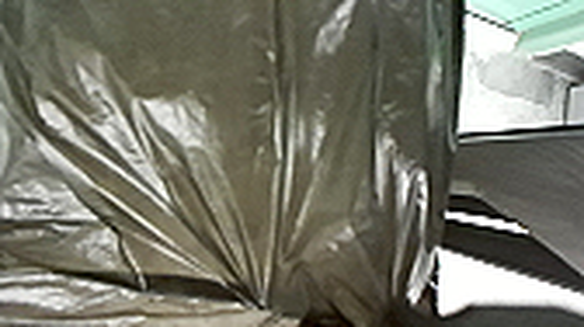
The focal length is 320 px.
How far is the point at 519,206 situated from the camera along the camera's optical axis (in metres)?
0.152

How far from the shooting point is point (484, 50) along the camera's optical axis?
1053mm

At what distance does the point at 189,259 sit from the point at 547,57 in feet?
4.764

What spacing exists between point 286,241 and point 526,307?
0.085m

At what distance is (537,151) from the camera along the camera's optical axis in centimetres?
14.2

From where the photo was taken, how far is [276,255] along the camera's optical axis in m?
0.138

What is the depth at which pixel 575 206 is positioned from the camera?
13.3cm

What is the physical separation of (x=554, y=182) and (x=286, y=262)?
0.125 m

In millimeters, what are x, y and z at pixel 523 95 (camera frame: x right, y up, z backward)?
(838, 246, -1140)

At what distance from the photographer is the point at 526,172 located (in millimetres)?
146

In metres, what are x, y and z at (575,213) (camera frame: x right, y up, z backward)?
(0.119, -0.021, -0.132)

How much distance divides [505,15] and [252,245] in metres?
1.294

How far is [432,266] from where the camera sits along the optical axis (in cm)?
14.6

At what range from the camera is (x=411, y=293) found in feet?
0.466

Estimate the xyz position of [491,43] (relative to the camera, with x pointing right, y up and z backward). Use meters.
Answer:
(0.675, 0.406, -1.063)

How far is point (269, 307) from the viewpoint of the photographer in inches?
5.38

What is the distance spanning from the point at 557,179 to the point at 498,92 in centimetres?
114.8
